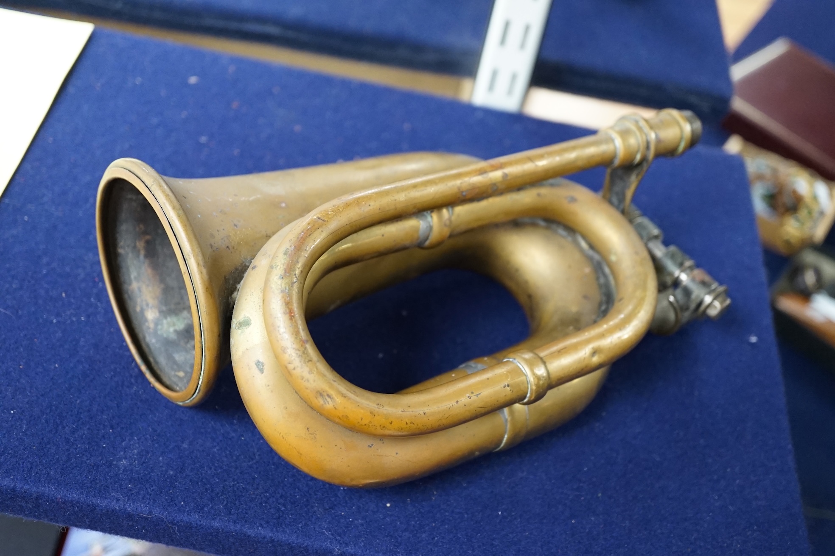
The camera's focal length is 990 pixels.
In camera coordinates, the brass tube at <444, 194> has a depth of 0.376 m.
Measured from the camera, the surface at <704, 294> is 0.430 m away.
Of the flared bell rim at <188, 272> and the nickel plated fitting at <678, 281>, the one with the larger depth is the nickel plated fitting.
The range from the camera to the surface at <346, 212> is 0.360 m.
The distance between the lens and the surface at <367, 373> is 0.436 m.
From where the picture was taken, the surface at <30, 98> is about 0.491 m away.
